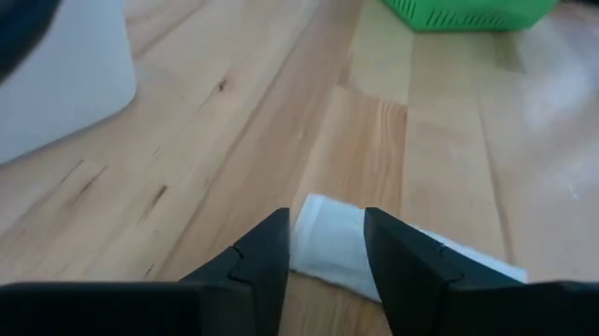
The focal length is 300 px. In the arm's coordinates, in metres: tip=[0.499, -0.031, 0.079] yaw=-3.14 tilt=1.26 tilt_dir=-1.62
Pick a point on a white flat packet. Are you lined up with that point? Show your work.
White flat packet: at (328, 245)
Spot straight below the gripper: (324, 239)
Offset right in the picture ≈ 0.001 m
Offset up in the picture ≈ -0.002 m
Picture right, in the arm's axes = (cos(yaw), sin(yaw)) = (cos(-3.14), sin(-3.14)) = (-1.000, -0.002)
Picture up, in the arm's axes = (-sin(yaw), cos(yaw)) = (0.002, -1.000)
Move = offset right × picture right + offset up × picture up = 0.001 × (-1.000, -0.002) + (-0.002) × (0.002, -1.000) = (-0.001, 0.002) m
Target = tip + move = (0.499, -0.031) + (-0.001, 0.002) = (0.498, -0.029) m
Distance to move = √((-0.001)² + 0.002²) = 0.002 m
Lined up (within 0.02 m)? 0.002 < 0.02, so yes
